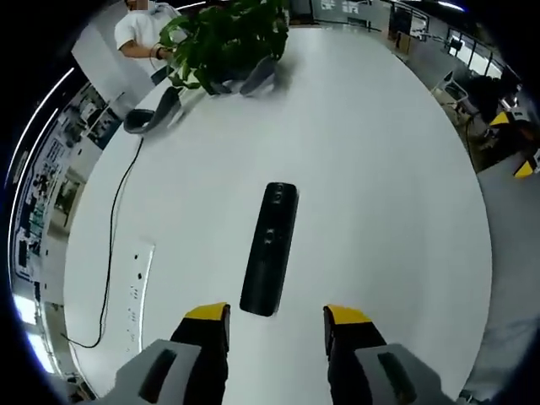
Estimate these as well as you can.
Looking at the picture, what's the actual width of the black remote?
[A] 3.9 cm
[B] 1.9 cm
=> [A]
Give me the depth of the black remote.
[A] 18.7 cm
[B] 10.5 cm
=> [A]
